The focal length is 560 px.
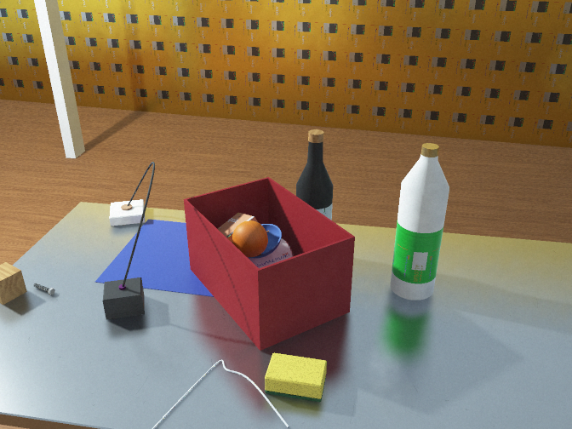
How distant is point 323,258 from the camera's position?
97.4 centimetres

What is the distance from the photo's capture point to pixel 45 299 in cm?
111.6

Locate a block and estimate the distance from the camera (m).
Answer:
(4, 283), 1.089 m

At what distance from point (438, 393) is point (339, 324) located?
22.4 cm

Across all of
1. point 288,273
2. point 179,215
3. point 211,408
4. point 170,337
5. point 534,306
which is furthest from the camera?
point 179,215

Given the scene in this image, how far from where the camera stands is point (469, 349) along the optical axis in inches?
38.93

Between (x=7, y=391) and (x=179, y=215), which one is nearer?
(x=7, y=391)

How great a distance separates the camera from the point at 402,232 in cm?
106.4

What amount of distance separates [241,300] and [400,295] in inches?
13.17

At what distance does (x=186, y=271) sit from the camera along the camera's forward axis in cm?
119.7

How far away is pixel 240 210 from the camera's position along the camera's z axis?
1.208m

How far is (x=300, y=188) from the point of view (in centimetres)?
112.5

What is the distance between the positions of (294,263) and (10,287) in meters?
0.585

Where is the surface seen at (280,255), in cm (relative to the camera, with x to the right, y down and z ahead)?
(-1.1, 8.4, 113.8)

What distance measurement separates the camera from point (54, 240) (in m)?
1.314

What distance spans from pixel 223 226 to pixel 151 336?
26.5 cm

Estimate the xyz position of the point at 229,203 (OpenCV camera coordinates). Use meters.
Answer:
(-0.120, -0.024, 1.184)

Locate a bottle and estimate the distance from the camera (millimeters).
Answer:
(420,227), 1035 millimeters

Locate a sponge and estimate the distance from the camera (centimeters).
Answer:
(295, 377), 88.1 centimeters

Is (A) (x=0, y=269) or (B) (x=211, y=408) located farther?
(A) (x=0, y=269)
